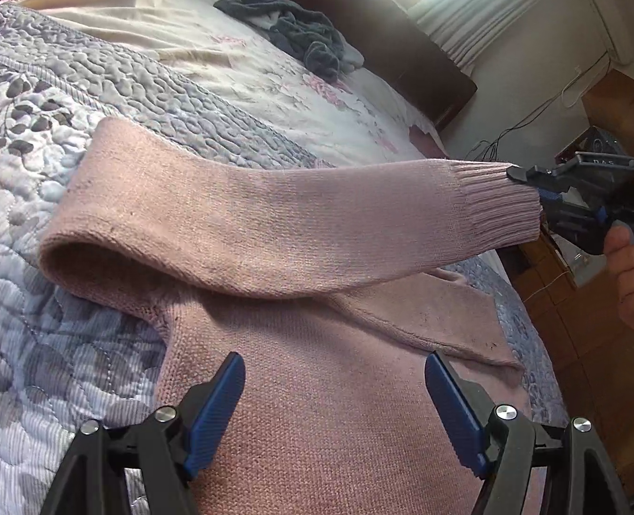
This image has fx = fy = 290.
What's the camera's distance to point (335,401) (m)? Roughly 0.166m.
I need to know: is point (370,187) over 0.1m from the camera? (yes/no) Yes.
Estimate depth: point (499,211). Use m. Roughly 0.199m.
Using depth, how far is point (286,265) from point (335,401) (m)? Roughly 0.093m.
What's the depth to point (399,301) (m)? Roughly 0.296m.
